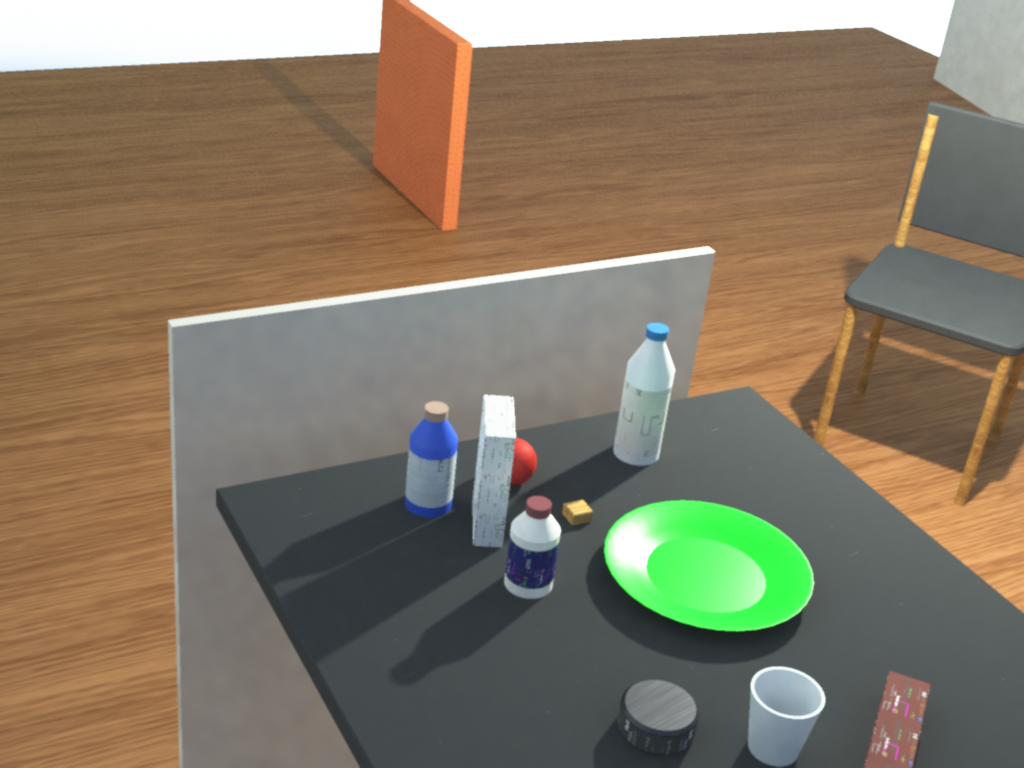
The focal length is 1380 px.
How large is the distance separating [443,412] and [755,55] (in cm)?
543.7

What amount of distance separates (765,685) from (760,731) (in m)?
0.06

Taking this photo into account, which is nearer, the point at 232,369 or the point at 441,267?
the point at 232,369

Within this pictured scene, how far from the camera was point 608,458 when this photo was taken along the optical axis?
77.15 inches

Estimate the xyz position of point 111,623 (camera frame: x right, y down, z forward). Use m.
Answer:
(-0.801, 0.479, 2.767)

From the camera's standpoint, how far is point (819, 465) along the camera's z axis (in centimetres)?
200.1

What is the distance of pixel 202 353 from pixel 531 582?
567 mm

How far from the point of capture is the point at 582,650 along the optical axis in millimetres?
1600

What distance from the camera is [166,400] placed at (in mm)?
3505

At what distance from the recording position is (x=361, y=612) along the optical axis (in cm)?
161.8

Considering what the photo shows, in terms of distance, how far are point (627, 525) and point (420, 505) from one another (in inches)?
10.58

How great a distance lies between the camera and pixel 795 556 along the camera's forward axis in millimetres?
1767

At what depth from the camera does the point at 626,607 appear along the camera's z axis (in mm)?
1676

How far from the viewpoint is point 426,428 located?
68.70 inches

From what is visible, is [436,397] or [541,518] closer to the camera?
[541,518]

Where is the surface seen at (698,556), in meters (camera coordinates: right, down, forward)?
(0.239, 0.221, 1.773)

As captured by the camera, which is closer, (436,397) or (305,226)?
(436,397)
